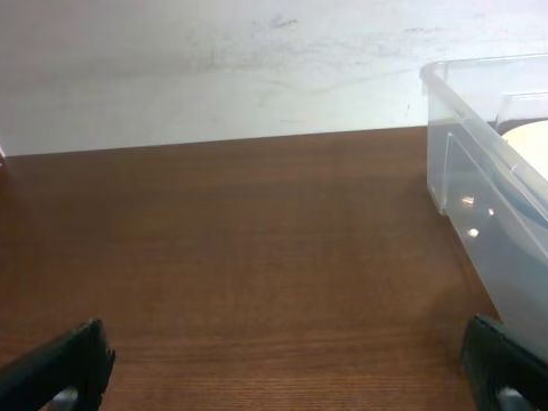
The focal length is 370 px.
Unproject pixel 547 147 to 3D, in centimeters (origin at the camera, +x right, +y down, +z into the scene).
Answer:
(27.7, -5.8, 36.0)

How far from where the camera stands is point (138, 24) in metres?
0.537

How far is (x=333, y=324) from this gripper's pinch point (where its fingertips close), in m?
0.208

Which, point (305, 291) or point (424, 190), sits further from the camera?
point (424, 190)

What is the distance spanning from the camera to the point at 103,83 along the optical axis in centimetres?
58.8

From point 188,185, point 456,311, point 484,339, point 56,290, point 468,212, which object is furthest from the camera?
point 188,185

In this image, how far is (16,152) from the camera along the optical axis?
0.665 m

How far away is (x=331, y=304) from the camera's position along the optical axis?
1.007 feet

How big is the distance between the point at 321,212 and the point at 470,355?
1.085ft

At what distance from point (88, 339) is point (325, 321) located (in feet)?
0.756

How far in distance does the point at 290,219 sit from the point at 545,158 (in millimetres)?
269

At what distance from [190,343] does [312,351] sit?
9.6 centimetres

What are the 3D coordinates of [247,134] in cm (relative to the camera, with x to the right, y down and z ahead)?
(-4.4, -11.8, 61.8)

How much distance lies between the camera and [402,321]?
0.283 m

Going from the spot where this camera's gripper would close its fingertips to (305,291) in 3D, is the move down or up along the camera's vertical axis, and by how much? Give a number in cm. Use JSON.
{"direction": "down", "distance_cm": 4.1}

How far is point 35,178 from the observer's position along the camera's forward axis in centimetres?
58.3

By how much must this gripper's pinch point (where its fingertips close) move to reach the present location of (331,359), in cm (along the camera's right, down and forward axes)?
(3.8, 7.7, 17.0)

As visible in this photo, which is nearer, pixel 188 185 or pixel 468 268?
pixel 468 268

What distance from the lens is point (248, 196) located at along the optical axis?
467mm

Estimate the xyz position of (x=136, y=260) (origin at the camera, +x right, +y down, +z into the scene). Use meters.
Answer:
(-0.140, 0.057, 0.384)

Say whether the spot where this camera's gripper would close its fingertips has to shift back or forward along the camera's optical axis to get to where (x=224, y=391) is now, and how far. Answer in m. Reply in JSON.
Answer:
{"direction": "forward", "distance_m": 0.159}

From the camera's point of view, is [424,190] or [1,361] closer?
[1,361]

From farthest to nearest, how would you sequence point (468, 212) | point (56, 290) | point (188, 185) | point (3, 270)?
point (188, 185) > point (3, 270) > point (56, 290) > point (468, 212)

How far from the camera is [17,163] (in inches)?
25.16

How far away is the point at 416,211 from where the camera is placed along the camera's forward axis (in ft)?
1.306

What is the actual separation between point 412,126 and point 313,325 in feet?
1.384

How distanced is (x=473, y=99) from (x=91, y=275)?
43.9 centimetres
